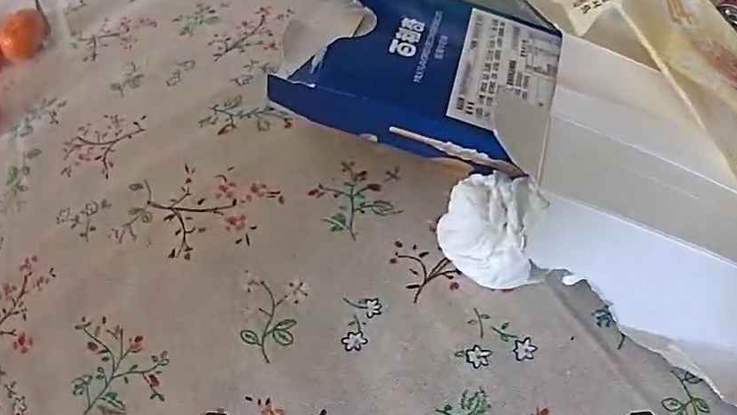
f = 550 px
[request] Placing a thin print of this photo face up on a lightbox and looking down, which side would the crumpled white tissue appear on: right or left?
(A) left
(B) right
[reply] (B) right
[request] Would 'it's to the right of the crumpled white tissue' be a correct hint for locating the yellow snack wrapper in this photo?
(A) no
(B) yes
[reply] (B) yes
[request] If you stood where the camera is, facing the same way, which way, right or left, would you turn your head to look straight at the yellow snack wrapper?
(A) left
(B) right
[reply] (B) right
